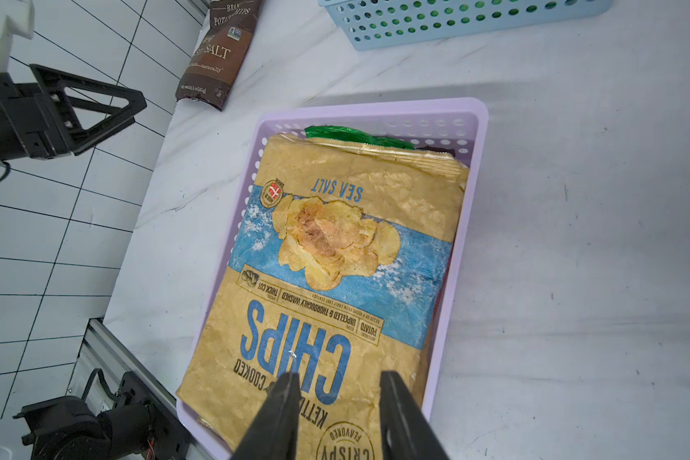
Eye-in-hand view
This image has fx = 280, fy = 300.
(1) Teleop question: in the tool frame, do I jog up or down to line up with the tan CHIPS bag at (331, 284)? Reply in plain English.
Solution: To aim directly at the tan CHIPS bag at (331, 284), the end effector must shift, in its own frame, down.
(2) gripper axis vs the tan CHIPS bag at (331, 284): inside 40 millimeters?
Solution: no
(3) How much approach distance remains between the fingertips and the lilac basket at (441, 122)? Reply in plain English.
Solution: The approach-axis offset between the TCP and the lilac basket at (441, 122) is 197 millimeters.
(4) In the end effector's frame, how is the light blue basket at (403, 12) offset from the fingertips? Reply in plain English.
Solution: Measured from the fingertips in the gripper's own frame, the light blue basket at (403, 12) lies 71 millimeters right, 153 millimeters up and 325 millimeters forward.
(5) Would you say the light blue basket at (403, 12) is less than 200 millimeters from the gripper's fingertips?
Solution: no
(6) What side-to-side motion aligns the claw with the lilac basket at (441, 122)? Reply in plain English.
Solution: Lining my fingers up with the lilac basket at (441, 122) takes a sideways move of 89 millimeters right.
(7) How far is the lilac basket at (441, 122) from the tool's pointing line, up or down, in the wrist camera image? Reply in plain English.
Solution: Relative to where the jaws point in the wrist view, the lilac basket at (441, 122) is 57 millimeters up.
